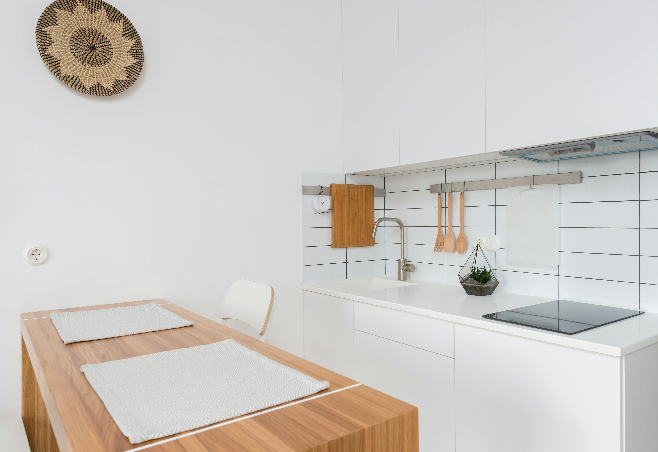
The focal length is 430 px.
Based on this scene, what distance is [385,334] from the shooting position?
1.96m

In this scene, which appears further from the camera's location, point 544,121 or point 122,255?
point 122,255

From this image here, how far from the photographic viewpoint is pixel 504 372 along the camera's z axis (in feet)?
4.92

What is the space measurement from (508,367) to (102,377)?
1263mm

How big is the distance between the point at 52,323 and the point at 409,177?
76.9 inches

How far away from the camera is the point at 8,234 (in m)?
1.63

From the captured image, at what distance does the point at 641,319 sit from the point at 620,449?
522 millimetres

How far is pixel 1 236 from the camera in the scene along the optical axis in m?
1.62

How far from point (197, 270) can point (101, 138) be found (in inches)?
28.4

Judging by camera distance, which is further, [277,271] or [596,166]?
[277,271]

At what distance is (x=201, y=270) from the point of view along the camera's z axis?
2090 millimetres

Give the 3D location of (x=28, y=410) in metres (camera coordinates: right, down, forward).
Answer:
(-1.13, 0.69, 1.62)

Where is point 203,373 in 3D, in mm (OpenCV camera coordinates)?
(-273, 319, 928)

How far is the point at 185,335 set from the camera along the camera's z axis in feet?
4.16

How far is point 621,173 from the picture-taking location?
5.58 feet

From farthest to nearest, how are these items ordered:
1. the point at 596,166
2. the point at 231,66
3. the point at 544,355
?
the point at 231,66 → the point at 596,166 → the point at 544,355

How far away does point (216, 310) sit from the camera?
2.13m

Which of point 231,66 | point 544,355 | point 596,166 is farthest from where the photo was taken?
point 231,66

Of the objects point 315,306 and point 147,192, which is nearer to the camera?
point 147,192

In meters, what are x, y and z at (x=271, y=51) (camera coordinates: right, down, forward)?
(-0.31, -0.96, 2.34)

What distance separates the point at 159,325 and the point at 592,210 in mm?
1742

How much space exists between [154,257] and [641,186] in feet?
6.73

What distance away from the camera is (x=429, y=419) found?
1.78 m
